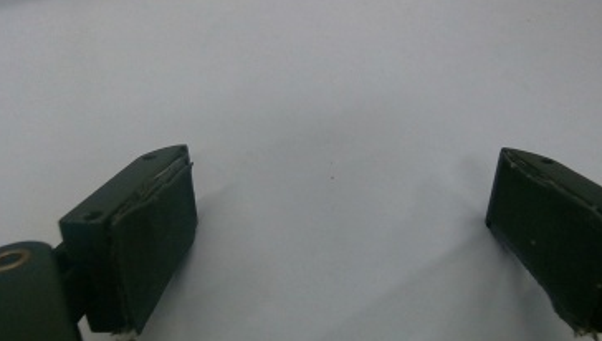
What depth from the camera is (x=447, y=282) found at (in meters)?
0.091

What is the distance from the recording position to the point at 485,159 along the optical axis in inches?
4.43

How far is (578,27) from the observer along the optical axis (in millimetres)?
152

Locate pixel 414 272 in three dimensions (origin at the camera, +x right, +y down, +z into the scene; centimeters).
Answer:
(3.0, 2.7, 9.2)

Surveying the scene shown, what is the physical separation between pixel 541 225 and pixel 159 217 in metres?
0.077

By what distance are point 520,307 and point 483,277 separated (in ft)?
0.035

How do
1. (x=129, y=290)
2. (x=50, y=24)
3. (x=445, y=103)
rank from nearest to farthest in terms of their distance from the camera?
(x=129, y=290), (x=445, y=103), (x=50, y=24)

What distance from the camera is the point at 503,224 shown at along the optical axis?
88 mm

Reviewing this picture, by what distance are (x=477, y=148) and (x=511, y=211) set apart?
42 mm

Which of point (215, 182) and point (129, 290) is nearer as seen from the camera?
point (129, 290)

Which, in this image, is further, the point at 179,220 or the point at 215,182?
the point at 215,182

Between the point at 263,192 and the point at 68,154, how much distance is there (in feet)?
0.209

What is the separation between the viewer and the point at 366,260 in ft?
0.310

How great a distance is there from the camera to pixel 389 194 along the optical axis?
0.106 metres

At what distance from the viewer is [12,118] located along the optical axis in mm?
125

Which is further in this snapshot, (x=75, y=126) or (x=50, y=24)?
(x=50, y=24)

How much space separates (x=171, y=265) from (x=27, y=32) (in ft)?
0.445

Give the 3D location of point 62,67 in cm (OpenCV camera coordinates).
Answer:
(-9.0, -3.9, 13.9)

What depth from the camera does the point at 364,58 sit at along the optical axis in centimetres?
14.0

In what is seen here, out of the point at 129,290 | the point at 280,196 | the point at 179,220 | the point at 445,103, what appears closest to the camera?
the point at 129,290

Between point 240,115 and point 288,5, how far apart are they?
0.223 feet

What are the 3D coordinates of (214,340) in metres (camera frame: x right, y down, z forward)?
(-0.020, 0.040, 0.084)

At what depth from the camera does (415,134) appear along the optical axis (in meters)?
0.119
